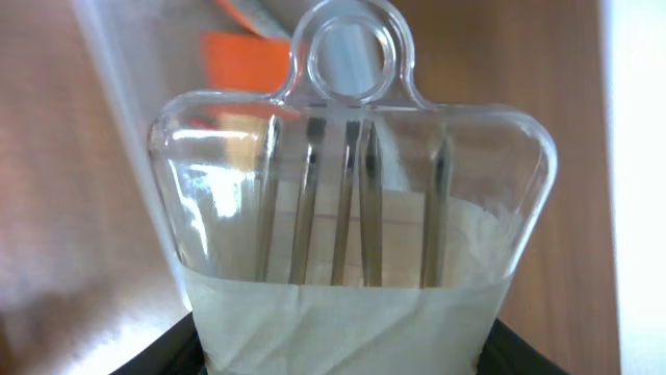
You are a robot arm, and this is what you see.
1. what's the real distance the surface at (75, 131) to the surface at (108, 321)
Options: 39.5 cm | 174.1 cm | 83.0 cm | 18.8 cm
18.8 cm
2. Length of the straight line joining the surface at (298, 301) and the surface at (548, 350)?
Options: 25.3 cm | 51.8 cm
51.8 cm
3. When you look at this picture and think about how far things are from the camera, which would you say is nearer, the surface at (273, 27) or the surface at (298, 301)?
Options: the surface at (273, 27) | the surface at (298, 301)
the surface at (298, 301)
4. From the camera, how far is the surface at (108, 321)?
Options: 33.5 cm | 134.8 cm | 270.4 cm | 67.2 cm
33.5 cm
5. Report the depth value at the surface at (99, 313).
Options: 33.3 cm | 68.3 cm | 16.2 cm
33.3 cm
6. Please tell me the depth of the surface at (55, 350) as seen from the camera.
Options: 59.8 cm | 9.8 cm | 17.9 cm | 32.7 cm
32.7 cm
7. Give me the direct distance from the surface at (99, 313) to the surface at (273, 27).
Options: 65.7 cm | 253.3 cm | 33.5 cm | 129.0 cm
33.5 cm
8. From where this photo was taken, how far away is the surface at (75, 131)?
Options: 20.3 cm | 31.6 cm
31.6 cm
